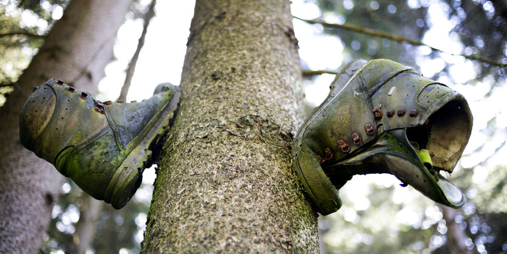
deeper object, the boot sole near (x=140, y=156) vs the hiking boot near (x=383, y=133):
The boot sole
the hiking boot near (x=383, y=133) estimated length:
28.1 centimeters
